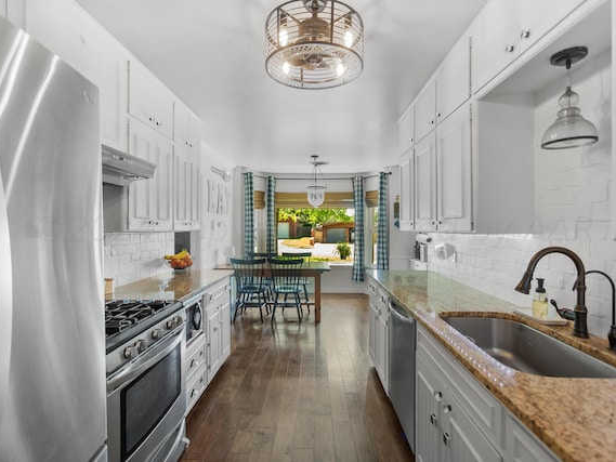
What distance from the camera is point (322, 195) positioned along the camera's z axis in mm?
5790

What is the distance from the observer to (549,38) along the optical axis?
4.20 ft

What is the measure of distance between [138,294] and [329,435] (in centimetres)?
154

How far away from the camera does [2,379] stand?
25.7 inches

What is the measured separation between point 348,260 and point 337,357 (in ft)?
12.2

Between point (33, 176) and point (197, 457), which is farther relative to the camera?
point (197, 457)

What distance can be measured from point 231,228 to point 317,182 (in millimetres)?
1937

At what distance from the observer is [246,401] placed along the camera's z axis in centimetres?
266

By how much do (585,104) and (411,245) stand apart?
5.15 m

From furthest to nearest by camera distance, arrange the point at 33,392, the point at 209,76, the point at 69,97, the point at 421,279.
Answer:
the point at 421,279, the point at 209,76, the point at 69,97, the point at 33,392

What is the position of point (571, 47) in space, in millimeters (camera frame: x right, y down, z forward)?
(991, -692, 1305)

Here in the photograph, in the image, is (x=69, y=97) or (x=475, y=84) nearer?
(x=69, y=97)

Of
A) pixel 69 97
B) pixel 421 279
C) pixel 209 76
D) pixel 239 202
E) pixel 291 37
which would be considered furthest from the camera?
pixel 239 202

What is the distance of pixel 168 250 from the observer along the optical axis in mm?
3497

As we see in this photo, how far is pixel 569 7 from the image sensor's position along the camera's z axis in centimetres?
116

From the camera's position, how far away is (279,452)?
2.06m

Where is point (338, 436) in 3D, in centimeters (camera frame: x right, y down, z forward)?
(19, 130, 221)

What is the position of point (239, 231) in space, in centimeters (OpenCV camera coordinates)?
(-129, 0, 667)

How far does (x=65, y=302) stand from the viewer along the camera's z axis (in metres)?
0.87

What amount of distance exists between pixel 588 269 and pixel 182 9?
225 centimetres

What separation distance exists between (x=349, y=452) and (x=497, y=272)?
1.43 m

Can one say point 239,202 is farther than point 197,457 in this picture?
Yes

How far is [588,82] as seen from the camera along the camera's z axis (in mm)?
1487
